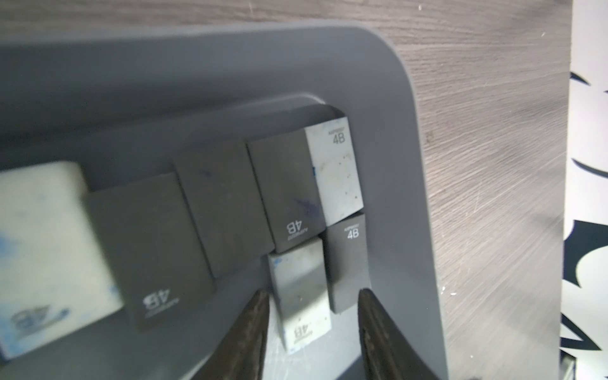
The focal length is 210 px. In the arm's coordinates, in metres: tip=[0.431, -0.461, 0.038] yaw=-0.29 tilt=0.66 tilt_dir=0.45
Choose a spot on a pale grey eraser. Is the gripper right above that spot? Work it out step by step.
Pale grey eraser: pixel (301, 296)
Spot straight below the gripper: (309, 302)
Error right in the picture ≈ -0.007 m
Error up in the picture ≈ 0.006 m
Picture right, in the arm's axes = (cos(yaw), sin(yaw)) = (cos(-0.29), sin(-0.29)) = (0.958, -0.286)
Picture up, in the arm's axes = (-sin(yaw), cos(yaw)) = (0.286, 0.958)
Move = error right × picture right + error up × picture up = -0.007 × (0.958, -0.286) + 0.006 × (0.286, 0.958) = (-0.005, 0.008) m
Goal = tip + move = (0.431, -0.461) + (-0.005, 0.008) = (0.426, -0.453) m
Length of the move = √((-0.005)² + 0.008²) = 0.009 m
Lined up (within 0.02 m)? 0.009 < 0.02, so yes
